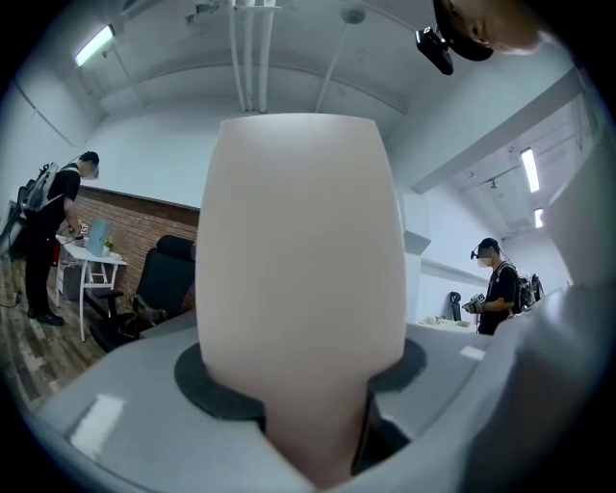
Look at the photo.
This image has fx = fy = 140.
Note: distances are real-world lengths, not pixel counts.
Distance from the point at x=202, y=142 to the point at x=203, y=143?
2.3 centimetres
At what distance from the camera does the point at x=202, y=142 appear?
112.0 centimetres
What depth would a depth sensor at the camera report for the point at x=203, y=143?
112.1 centimetres
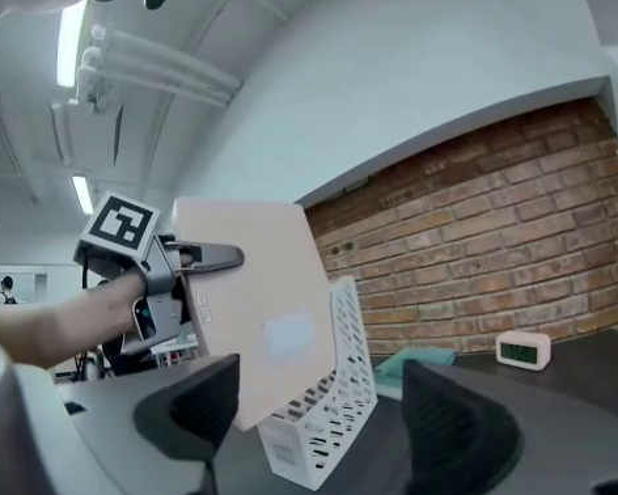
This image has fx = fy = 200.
Distance from the point at x=385, y=286 to the point at x=147, y=252?
68.1 centimetres
At what distance from the camera does the point at x=385, y=286 appear?
67.1 centimetres
What depth would a depth sensor at the camera report for the point at x=434, y=415?
4.9 centimetres
